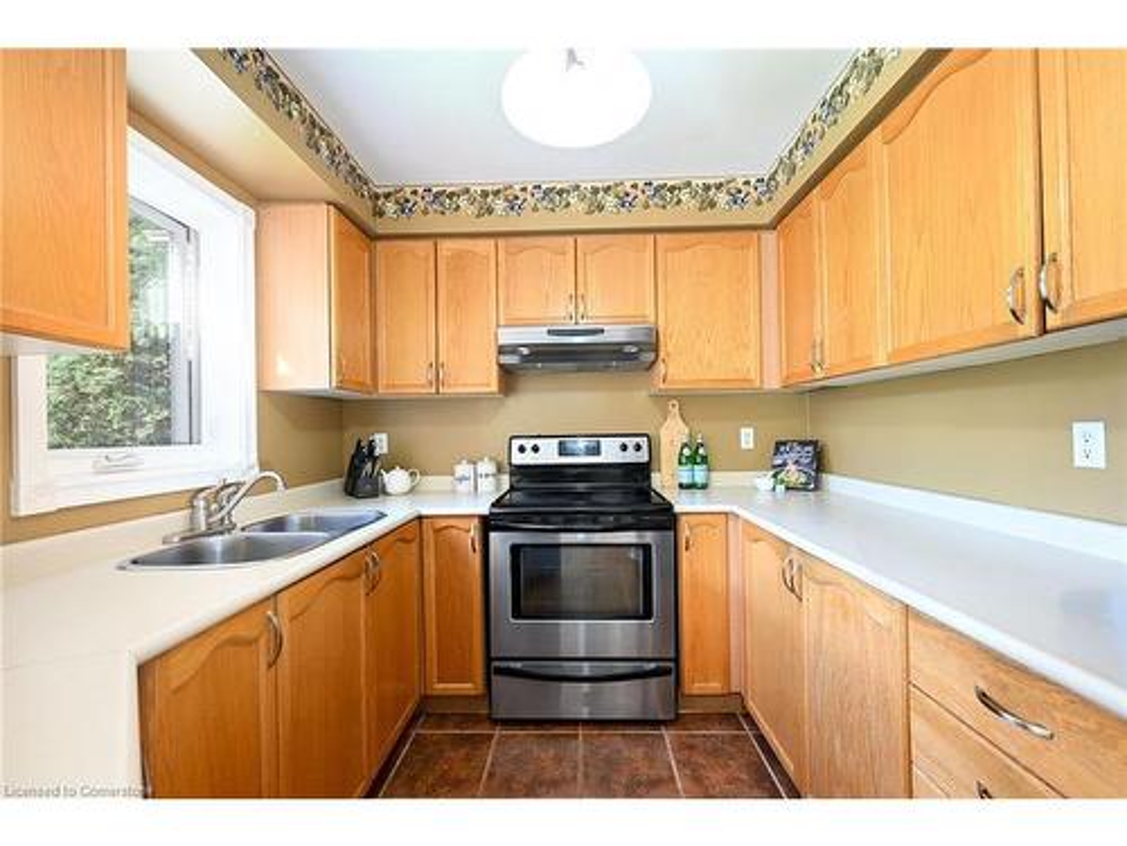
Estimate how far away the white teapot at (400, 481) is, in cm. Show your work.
Opposite edges: (380, 478), (419, 478)
Physical span ≈ 19.4 cm
Span in the image = 419 - 380 = 39 px
Focal length ≈ 490 px
Distance from the camera = focal length · physical span / span in the image = 490 · 19.4 / 39 = 243.7 cm
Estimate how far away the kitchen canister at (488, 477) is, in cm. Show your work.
Opposite edges: (486, 456), (487, 493)
Physical span ≈ 19.3 cm
Span in the image = √((487 - 486)² + (493 - 456)²) = 37 px
Distance from the camera = focal length · physical span / span in the image = 490 · 19.3 / 37 = 255.6 cm
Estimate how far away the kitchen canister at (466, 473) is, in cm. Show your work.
Opposite edges: (464, 458), (464, 493)
Physical span ≈ 18.3 cm
Span in the image = 493 - 458 = 35 px
Distance from the camera = focal length · physical span / span in the image = 490 · 18.3 / 35 = 256.2 cm
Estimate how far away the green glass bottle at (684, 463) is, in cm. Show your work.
Opposite edges: (688, 437), (688, 489)
Physical span ≈ 26.6 cm
Span in the image = 489 - 437 = 52 px
Distance from the camera = focal length · physical span / span in the image = 490 · 26.6 / 52 = 250.7 cm
